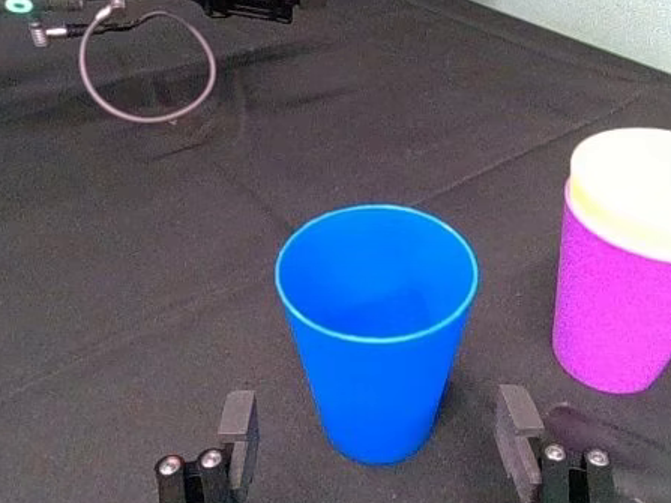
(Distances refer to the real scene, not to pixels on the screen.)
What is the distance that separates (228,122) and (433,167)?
0.156 meters

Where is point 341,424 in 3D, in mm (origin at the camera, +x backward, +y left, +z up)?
(-211, -2, -61)

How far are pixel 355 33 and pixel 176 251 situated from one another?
32.5 cm

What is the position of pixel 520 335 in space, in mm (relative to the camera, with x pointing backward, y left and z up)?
(-270, -84, -38)

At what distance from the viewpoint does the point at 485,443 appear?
9.06 inches

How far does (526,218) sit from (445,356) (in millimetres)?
174

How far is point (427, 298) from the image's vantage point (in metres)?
0.220

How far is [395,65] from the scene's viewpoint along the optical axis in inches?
19.45

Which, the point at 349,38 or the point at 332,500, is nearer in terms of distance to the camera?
the point at 332,500

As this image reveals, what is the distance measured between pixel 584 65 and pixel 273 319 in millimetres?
356

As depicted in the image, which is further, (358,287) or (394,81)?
(394,81)

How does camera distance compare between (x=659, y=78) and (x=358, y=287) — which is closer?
(x=358, y=287)

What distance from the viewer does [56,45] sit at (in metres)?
0.559

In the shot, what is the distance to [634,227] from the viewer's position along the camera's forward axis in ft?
0.606

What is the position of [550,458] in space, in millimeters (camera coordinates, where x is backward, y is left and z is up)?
(-153, -55, -53)

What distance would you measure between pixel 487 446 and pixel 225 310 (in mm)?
135

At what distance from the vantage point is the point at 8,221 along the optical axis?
351 millimetres

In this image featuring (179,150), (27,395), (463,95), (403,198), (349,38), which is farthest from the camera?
(349,38)

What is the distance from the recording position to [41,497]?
0.728 ft

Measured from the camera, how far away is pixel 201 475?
0.499ft

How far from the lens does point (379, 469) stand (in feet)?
0.736

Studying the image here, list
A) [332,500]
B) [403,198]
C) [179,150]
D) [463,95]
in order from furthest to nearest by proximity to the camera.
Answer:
[463,95] → [179,150] → [403,198] → [332,500]

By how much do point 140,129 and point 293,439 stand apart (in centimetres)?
28.1
